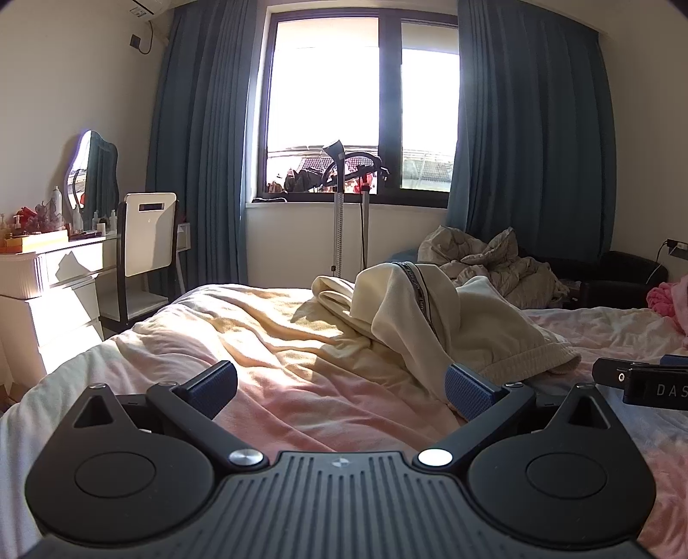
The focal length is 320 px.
What distance is the surface at (431,243) from the camera at, in centimeters?
I'd say 147 cm.

Where along the depth axis is the surface at (150,127), counting from the camera, in centimeters?
164 cm from the camera.

What distance is the surface at (549,484) from the camera at, in centimeters?
The camera is 4 cm from the surface at (549,484).

What's the camera's distance to the surface at (391,509), in centimeters?
I'd estimate 5 cm.

Distance, the surface at (150,127) to the surface at (395,81), in centimeters?
My estimate is 159 cm.

What depth would a depth sensor at the camera report for the surface at (234,139), in centimeters?
164 cm or so.

